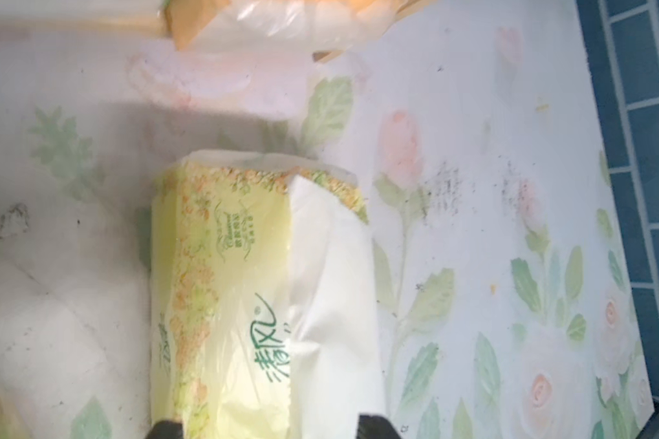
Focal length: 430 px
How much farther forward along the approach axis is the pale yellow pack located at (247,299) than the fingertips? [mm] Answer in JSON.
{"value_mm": 55}
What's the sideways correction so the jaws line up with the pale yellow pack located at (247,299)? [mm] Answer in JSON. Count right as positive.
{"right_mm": -8}
